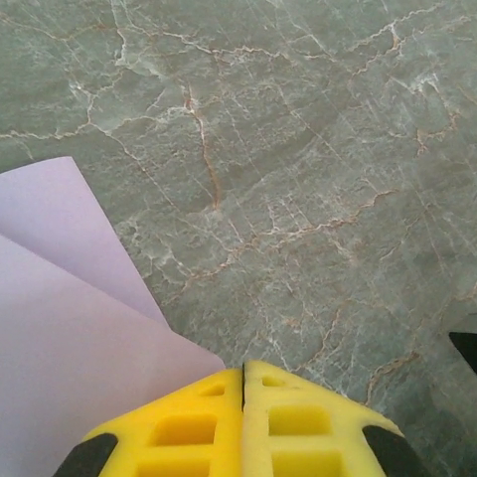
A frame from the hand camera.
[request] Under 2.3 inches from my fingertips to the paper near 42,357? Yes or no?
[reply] Yes
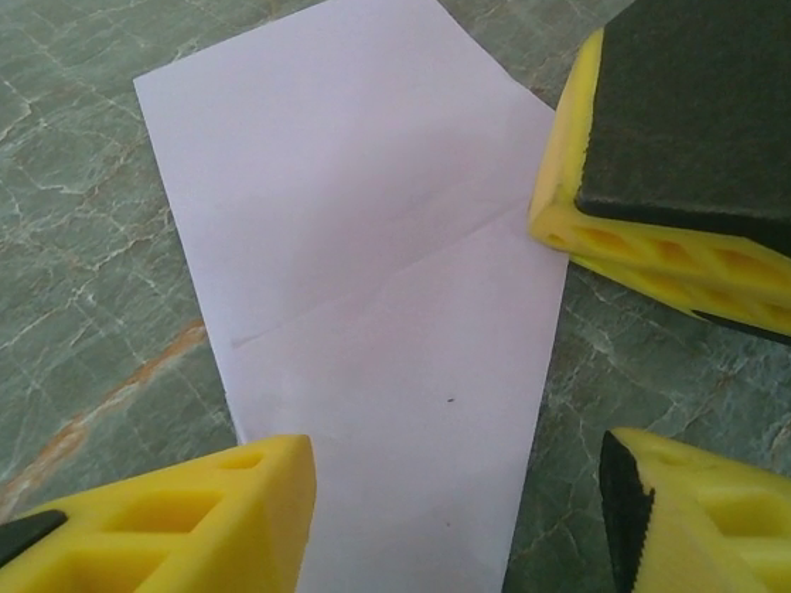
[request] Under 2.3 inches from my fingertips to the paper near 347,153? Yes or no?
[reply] No
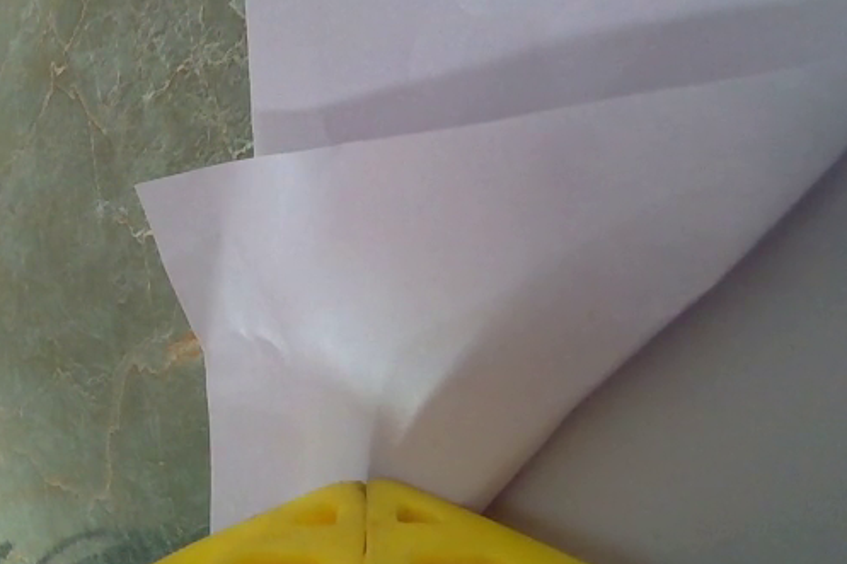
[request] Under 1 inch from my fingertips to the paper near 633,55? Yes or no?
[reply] No
